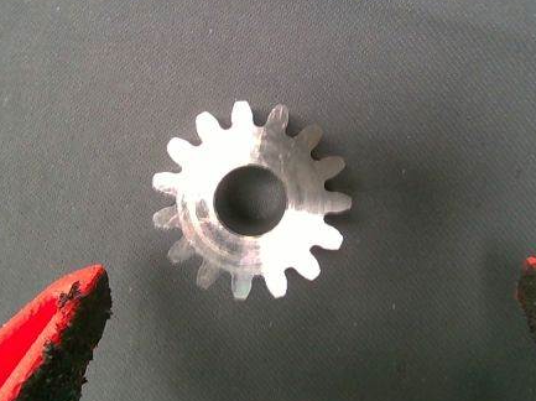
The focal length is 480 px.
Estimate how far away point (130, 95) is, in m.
0.121
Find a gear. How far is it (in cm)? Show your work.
Pixel: (245, 145)
Edge pixels: (176, 200), (350, 200)
Apparent span = 350 - 176 = 174 px
Actual span: about 4.0 cm
Depth = focal length * actual span / apparent span = 480 * 4.0 / 174 = 11.0 cm
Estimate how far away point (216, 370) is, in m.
0.123
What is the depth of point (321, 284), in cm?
12.5
